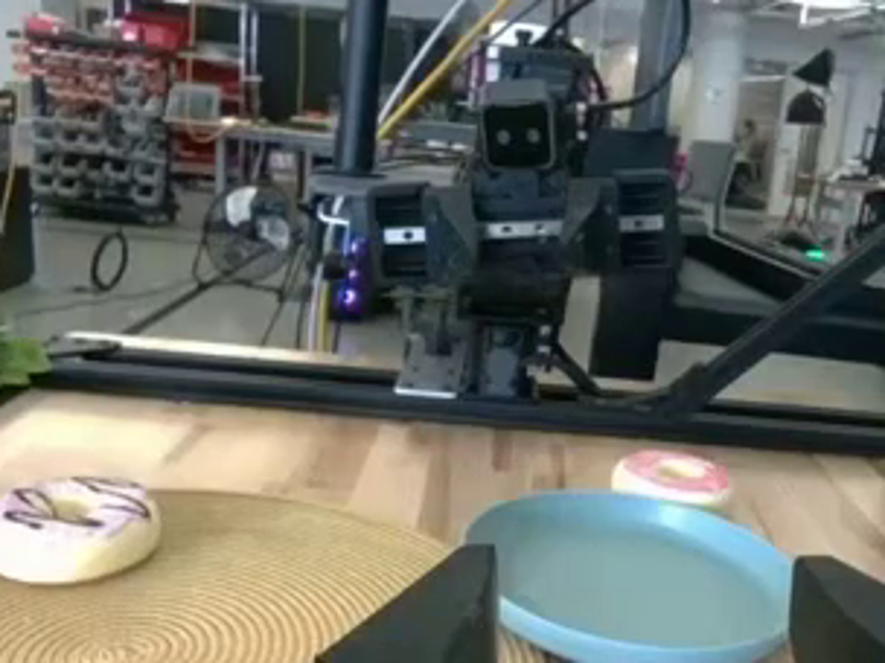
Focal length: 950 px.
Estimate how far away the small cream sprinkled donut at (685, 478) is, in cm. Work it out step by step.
Real size ≈ 7.4 cm
Edge pixels: (617, 465), (729, 487)
Size in the image = √((729 - 617)² + (487 - 465)²) = 114 px
Distance from the camera = focal length × real size / size in the image = 950 × 7.4 / 114 = 61.7 cm
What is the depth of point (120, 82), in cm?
401.9
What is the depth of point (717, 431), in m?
0.745
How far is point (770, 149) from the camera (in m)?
3.840
